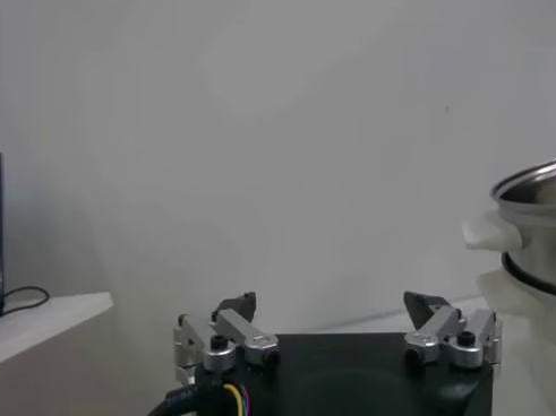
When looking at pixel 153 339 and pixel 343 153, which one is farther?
pixel 153 339

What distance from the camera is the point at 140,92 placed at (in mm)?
722

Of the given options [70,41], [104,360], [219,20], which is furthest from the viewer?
[104,360]

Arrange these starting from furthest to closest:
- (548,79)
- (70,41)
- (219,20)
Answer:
1. (70,41)
2. (219,20)
3. (548,79)

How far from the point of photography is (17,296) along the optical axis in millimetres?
700

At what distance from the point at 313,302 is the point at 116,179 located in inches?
17.77

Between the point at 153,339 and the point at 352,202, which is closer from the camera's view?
the point at 352,202

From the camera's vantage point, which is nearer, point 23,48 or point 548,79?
point 548,79

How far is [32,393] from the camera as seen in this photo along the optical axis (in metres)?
0.89

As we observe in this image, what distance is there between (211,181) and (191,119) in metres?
0.12

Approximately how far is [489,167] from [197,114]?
1.692 ft

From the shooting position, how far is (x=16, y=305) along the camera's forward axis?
0.65 m

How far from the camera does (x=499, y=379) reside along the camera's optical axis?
0.40 meters

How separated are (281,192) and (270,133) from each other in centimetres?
10.6

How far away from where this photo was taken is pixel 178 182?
2.378 feet

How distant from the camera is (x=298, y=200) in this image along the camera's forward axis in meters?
0.67

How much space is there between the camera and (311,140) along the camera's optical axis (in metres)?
0.65

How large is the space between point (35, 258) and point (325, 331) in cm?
63.2

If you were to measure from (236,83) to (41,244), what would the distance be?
21.23 inches

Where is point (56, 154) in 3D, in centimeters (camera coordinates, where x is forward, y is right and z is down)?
(78.5, -44.4, -10.8)

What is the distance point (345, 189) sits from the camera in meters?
0.65

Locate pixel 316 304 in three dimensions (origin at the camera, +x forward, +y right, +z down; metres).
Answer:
(0.687, 0.072, 0.179)

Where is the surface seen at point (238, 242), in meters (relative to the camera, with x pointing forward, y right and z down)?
(0.710, -0.073, 0.065)
